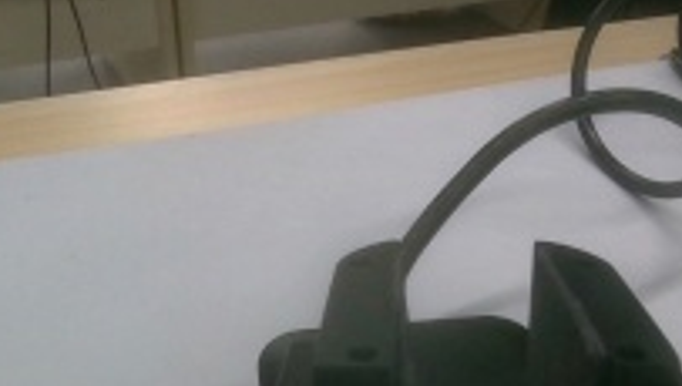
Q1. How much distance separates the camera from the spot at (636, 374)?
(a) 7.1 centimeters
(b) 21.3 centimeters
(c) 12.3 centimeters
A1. a

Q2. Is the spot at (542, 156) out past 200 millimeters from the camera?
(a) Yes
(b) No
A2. a

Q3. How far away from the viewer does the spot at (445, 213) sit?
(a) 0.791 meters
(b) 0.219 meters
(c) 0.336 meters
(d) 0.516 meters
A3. b

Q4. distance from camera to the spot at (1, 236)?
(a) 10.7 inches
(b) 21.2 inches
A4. a

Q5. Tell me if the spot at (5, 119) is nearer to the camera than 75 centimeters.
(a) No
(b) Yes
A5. b

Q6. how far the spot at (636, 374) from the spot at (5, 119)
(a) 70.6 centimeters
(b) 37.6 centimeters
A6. b

